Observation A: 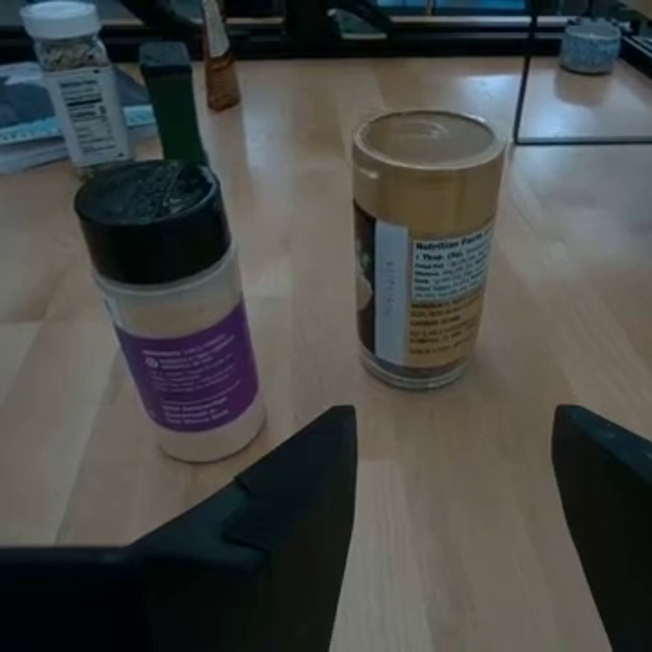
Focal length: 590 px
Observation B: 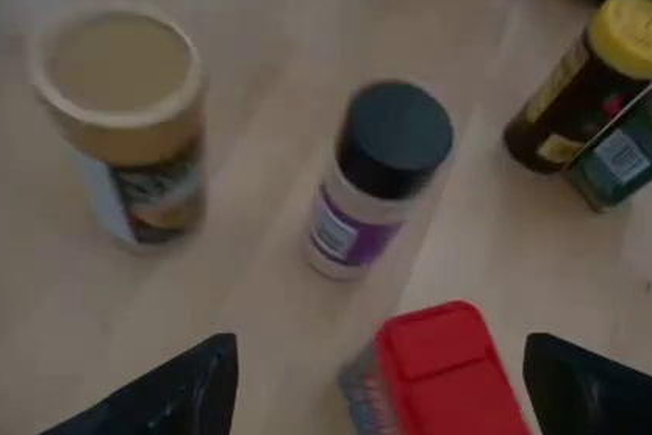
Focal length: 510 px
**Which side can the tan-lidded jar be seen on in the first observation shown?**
right

